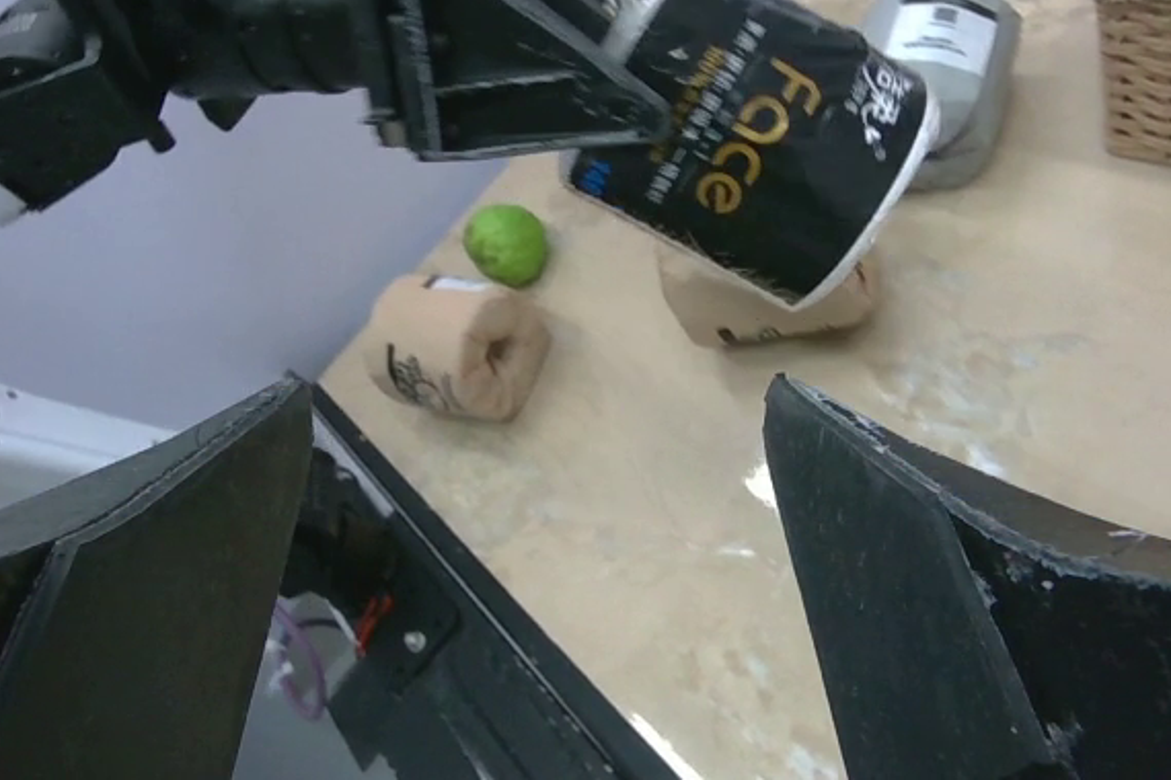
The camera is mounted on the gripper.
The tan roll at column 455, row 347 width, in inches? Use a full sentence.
In reality, the tan roll at column 455, row 347 is 6 in wide.
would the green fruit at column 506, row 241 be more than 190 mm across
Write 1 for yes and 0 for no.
0
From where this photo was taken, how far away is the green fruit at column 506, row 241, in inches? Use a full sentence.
Relative to the camera, the green fruit at column 506, row 241 sits at a depth of 28 in.
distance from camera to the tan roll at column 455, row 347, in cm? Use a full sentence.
The camera is separated from the tan roll at column 455, row 347 by 60 cm.
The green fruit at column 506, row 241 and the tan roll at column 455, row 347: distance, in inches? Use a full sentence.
The Euclidean distance from the green fruit at column 506, row 241 to the tan roll at column 455, row 347 measures 6 in.
